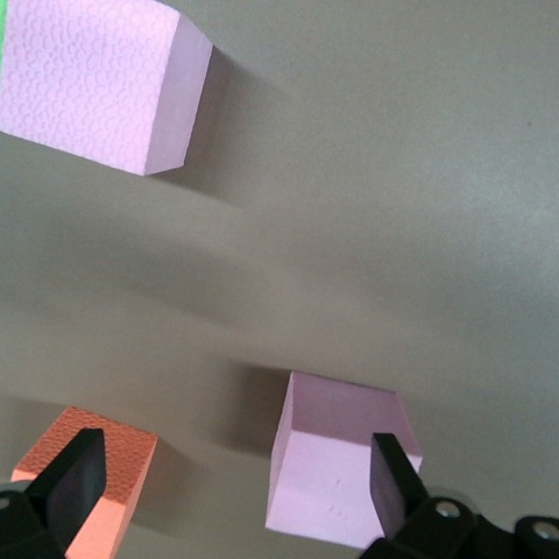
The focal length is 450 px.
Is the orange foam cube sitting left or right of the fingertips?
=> Left for the orange foam cube.
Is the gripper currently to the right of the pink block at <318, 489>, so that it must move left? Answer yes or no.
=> no
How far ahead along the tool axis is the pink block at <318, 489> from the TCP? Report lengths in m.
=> Around 0.05 m to go.
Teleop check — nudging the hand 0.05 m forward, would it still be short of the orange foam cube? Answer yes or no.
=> yes
